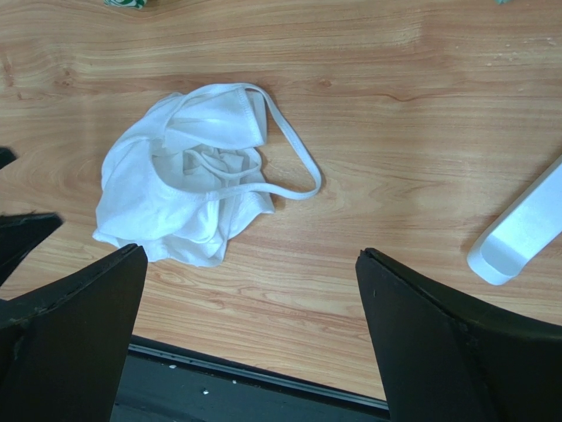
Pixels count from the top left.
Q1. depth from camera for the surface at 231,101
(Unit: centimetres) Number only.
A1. 30.4

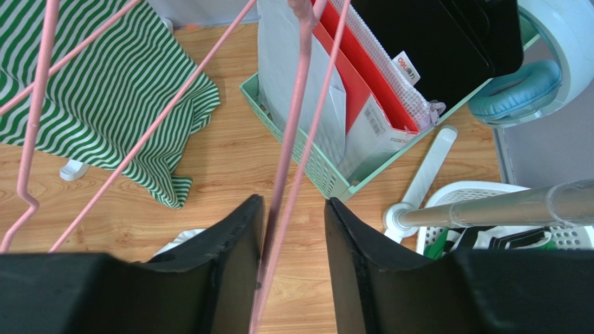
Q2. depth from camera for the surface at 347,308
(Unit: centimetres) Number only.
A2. 8.3

